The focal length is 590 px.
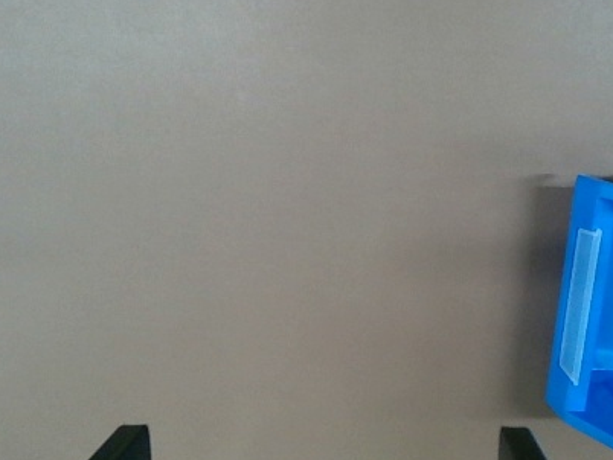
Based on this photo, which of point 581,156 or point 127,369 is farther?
point 127,369

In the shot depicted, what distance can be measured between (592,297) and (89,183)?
0.503m

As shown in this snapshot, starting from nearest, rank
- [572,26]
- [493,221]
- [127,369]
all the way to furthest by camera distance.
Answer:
1. [572,26]
2. [493,221]
3. [127,369]

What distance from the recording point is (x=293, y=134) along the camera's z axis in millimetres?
585

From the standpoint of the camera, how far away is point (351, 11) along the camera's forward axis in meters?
0.549

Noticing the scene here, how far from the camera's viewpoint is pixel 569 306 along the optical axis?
21.88 inches

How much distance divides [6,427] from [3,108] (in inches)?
14.22

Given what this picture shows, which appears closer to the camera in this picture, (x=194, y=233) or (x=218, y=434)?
(x=194, y=233)

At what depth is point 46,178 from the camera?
62.1cm

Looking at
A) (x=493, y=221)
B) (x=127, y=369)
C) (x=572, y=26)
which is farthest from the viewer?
(x=127, y=369)

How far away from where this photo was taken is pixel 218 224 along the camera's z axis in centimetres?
61.6

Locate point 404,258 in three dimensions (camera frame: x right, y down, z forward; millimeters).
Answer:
(102, 29, 605)

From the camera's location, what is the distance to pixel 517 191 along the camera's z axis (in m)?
0.576

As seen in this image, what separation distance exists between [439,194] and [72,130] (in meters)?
0.369

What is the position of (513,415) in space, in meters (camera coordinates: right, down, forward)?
(0.232, 0.208, 0.639)

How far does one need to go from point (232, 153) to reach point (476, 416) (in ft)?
1.283

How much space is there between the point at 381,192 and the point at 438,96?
0.354ft

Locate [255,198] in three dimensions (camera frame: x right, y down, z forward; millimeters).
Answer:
(-50, -31, 605)

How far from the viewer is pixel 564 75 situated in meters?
0.543

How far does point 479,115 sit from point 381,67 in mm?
104

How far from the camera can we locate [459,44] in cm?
54.7

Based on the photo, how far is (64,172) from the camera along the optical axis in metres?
0.618

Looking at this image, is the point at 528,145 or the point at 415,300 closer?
the point at 528,145
